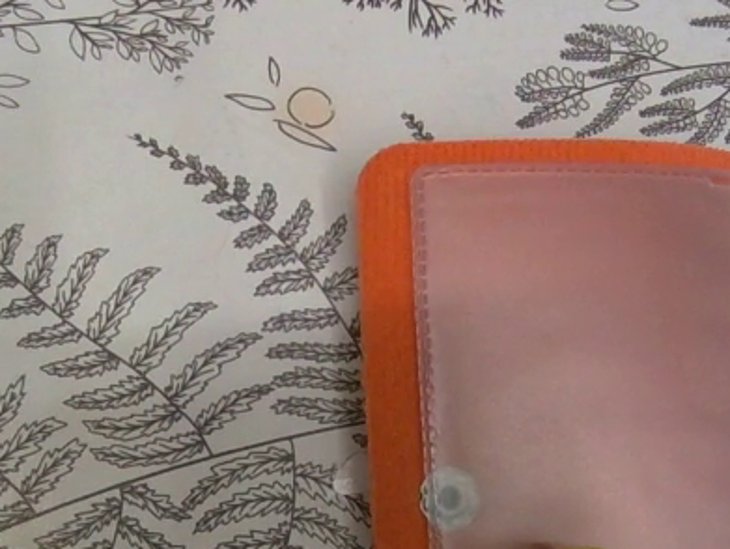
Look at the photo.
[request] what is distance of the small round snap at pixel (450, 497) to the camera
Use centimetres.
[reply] The camera is 9.8 cm from the small round snap at pixel (450, 497).
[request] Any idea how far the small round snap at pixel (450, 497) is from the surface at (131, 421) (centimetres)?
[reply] Best guess: 4.5 cm.
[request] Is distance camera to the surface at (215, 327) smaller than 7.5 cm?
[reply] No
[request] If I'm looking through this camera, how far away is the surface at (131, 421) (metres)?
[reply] It's 0.099 m away.
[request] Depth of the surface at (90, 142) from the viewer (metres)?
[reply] I'd say 0.109 m.
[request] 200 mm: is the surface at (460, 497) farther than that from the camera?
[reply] No
